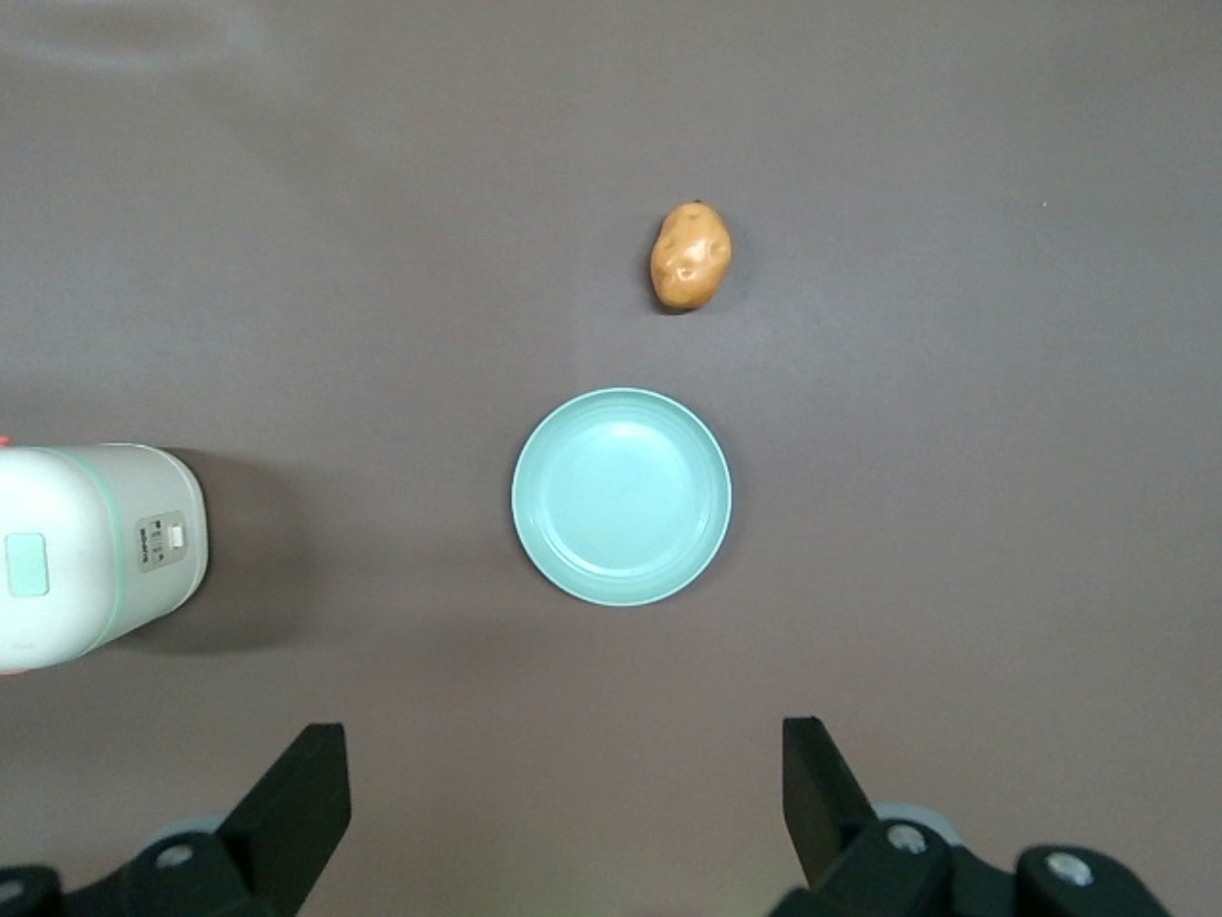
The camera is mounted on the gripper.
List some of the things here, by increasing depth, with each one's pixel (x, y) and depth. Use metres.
1. brown potato: [692, 255], 0.627 m
2. light blue plate: [621, 495], 0.682 m

